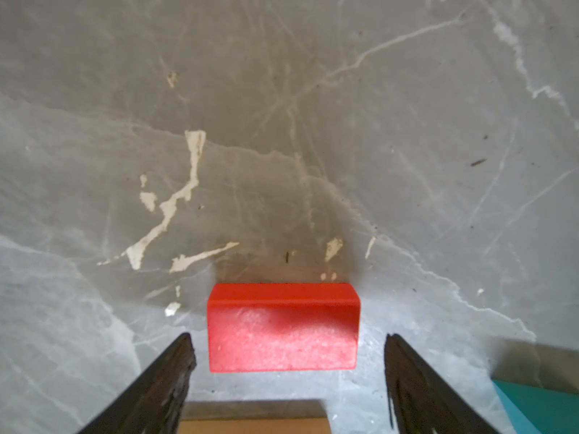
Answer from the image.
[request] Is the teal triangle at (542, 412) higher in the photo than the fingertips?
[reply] no
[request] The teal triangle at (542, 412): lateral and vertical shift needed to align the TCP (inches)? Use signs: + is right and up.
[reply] (4.6, -1.4)
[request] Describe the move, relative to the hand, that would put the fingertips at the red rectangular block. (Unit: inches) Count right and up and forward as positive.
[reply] (-0.1, 0.3, 0.1)
